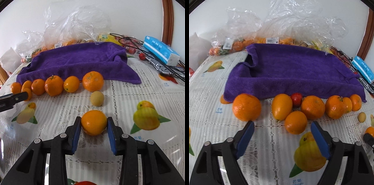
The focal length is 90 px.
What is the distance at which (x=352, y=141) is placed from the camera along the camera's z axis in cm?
10.9

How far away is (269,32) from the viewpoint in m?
0.290

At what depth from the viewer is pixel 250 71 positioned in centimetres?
17.6

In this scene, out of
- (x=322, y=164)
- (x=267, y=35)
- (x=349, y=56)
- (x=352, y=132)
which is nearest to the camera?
(x=322, y=164)

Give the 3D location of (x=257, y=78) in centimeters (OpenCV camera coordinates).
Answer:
(-3.8, -2.3, 13.7)

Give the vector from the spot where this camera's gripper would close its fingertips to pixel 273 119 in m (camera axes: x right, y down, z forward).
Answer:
(-0.014, -0.001, 0.007)

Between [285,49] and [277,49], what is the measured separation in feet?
0.092

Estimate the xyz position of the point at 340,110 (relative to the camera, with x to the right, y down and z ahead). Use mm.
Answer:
(102, 29, 123)

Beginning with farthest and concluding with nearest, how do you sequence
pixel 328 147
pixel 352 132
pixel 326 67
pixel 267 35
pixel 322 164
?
1. pixel 267 35
2. pixel 326 67
3. pixel 352 132
4. pixel 322 164
5. pixel 328 147

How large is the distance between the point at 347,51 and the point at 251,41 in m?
0.637

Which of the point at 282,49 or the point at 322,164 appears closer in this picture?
the point at 322,164

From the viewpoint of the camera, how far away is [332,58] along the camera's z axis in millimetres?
304

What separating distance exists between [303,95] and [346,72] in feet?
0.712

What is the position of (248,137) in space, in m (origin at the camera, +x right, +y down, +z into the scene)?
(-0.038, 0.051, 0.085)

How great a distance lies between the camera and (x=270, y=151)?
0.099 m

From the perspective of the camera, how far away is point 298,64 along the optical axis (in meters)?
0.253

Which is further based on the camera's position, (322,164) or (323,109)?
(323,109)

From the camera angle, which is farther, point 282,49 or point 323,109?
point 282,49

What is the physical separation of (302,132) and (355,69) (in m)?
0.405

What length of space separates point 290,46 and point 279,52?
0.153 ft

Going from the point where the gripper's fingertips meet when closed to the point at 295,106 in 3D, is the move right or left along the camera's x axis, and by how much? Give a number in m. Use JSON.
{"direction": "right", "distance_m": 0.022}

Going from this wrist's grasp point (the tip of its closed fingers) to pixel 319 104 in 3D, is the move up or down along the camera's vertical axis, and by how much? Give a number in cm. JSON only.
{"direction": "up", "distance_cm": 2.5}

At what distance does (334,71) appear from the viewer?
26.4 cm

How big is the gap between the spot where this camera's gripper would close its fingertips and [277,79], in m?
0.067

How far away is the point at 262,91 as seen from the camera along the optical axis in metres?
0.145

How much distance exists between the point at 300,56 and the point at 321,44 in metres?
0.114

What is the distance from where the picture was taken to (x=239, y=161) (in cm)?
8.1
